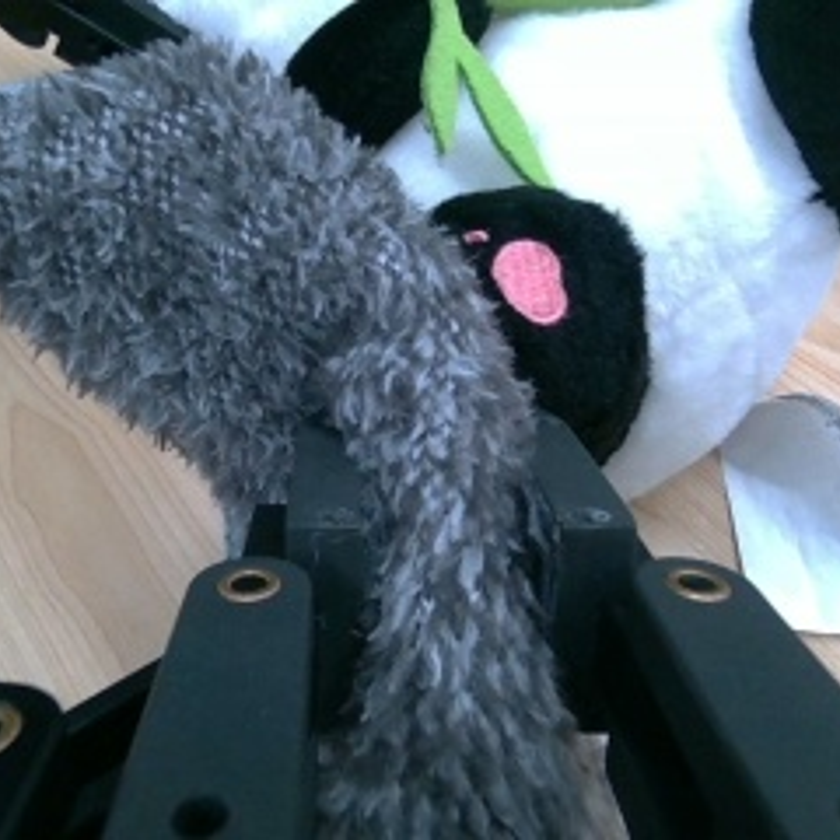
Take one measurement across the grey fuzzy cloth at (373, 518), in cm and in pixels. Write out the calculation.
Actual size ~ 10.8 cm
Endpoints: (43, 80), (584, 799)
Size in pixels = sqrt((584 - 43)**2 + (799 - 80)**2) = 900 px
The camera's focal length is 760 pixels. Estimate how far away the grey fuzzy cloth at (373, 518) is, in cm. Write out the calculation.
Depth = focal length * actual size / size in pixels = 760 * 10.8 / 900 = 9.1 cm
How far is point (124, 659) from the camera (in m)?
0.194
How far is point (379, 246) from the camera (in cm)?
9.4
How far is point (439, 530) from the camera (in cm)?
7.8
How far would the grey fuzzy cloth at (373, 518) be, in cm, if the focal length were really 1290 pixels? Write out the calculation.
Depth = focal length * actual size / size in pixels = 1290 * 10.8 / 900 = 15.5 cm
